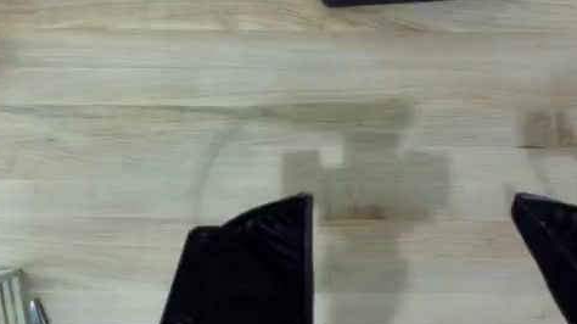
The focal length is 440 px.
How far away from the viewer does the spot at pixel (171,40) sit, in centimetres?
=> 56.5 cm
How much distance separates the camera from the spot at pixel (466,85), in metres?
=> 0.538 m
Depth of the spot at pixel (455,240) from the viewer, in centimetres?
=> 53.5 cm
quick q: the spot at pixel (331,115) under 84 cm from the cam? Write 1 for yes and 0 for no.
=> 1
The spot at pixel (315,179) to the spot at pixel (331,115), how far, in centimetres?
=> 8.2 cm
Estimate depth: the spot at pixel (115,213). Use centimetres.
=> 56.4 cm
